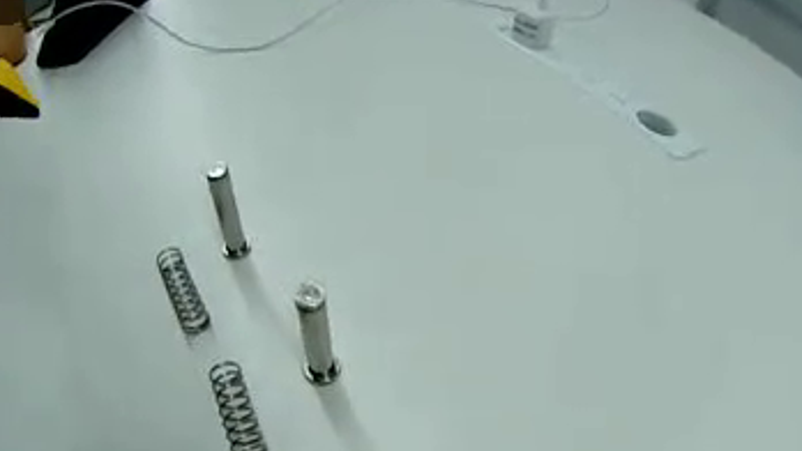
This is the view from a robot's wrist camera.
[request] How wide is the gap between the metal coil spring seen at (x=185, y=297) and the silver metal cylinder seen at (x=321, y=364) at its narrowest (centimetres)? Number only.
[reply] 5.8
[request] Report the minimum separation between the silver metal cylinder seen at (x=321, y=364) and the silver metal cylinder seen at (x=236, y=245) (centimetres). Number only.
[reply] 7.9
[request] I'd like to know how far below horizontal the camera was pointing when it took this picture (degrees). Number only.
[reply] 45
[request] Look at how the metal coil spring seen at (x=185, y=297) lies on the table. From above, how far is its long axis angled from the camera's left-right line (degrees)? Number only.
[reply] 54
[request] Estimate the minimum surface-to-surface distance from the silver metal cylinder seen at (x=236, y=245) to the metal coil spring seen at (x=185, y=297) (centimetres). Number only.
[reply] 2.3
